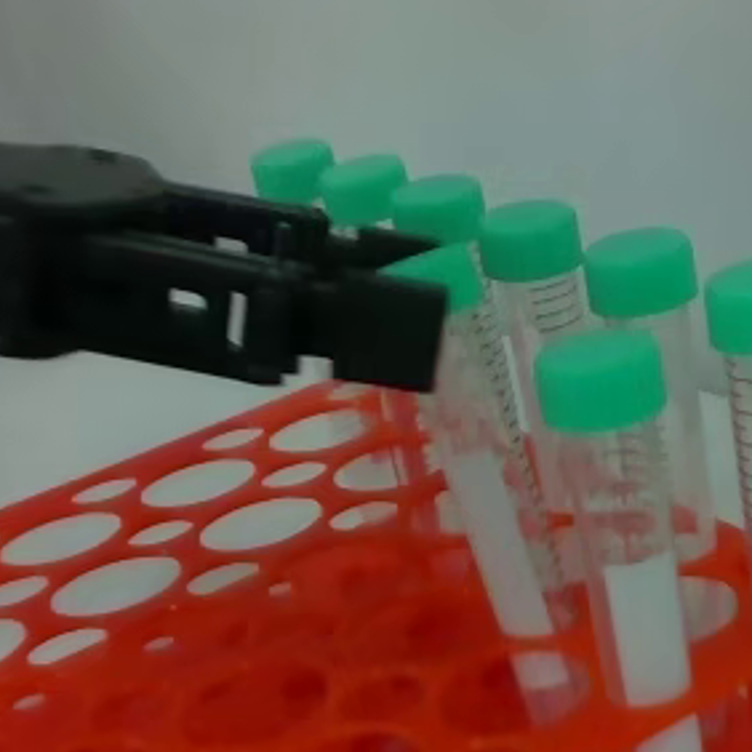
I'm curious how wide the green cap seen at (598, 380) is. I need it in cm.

about 2.1 centimetres

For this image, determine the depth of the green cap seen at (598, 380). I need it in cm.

about 25.5 centimetres

